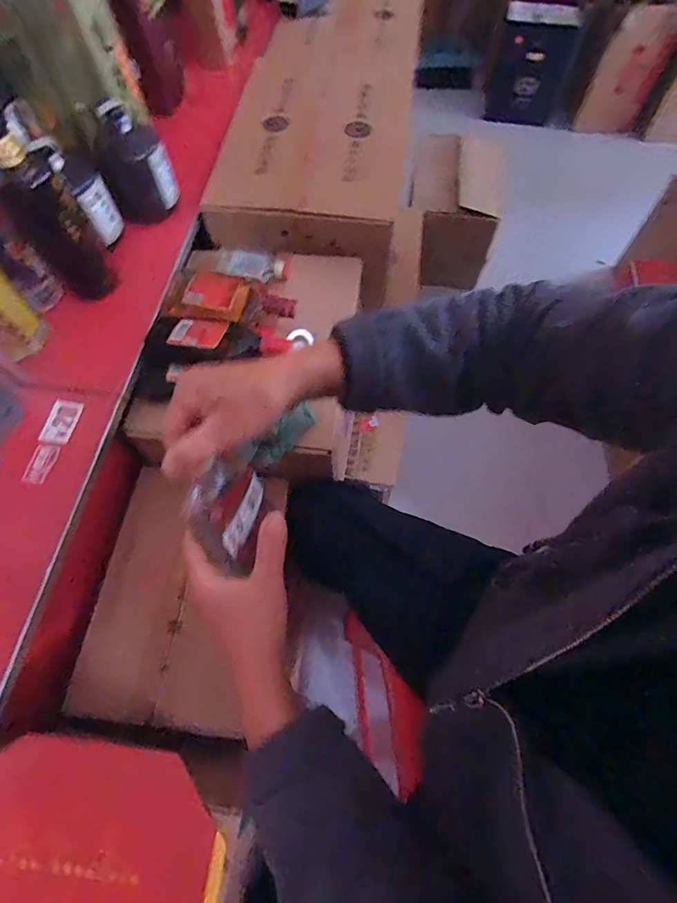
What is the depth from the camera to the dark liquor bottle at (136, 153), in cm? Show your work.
Edges: (100, 101), (164, 220)
Real span across the view ≈ 20.9 cm
Span in pixels = √((164 − 100)² + (220 − 101)²) = 135 px
Focal length ≈ 440 px
Distance from the camera = focal length × real span ÷ span in pixels = 440 × 20.9 ÷ 135 = 68.1 cm
